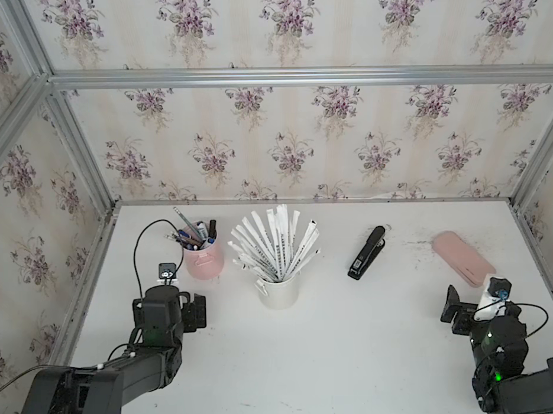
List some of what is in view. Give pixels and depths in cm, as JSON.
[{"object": "black stapler", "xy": [356, 270], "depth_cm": 105.6}]
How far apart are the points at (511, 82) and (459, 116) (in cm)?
13.3
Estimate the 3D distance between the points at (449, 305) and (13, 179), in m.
0.912
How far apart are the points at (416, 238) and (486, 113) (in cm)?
35.8
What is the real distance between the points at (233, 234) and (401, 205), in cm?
56.4
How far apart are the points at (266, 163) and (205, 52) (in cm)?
32.7
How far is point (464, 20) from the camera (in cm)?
91.0
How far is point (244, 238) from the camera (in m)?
0.922
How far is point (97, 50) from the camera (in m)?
0.934
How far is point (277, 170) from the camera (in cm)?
120.0
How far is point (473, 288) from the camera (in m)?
1.044
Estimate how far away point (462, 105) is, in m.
1.061
